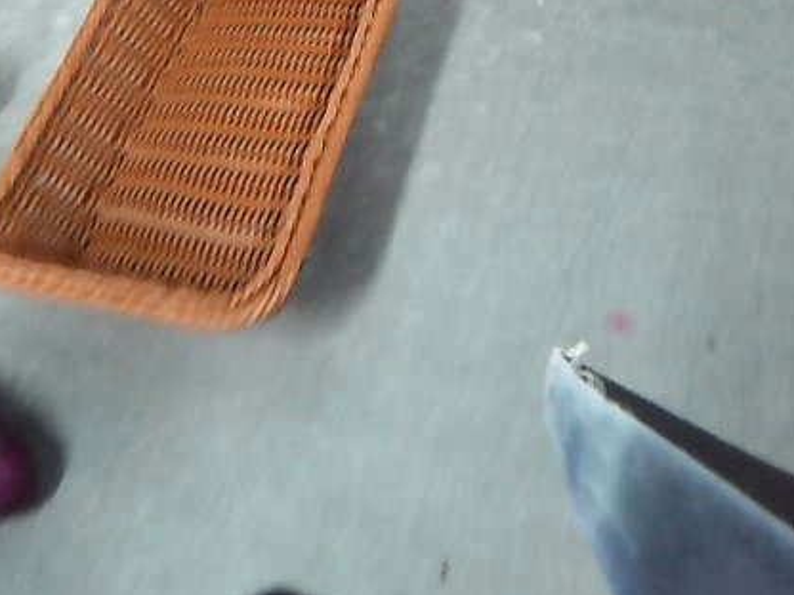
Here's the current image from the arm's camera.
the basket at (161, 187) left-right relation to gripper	left
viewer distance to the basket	50.7 centimeters
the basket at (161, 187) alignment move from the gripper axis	6.4 centimeters left, 10.2 centimeters down
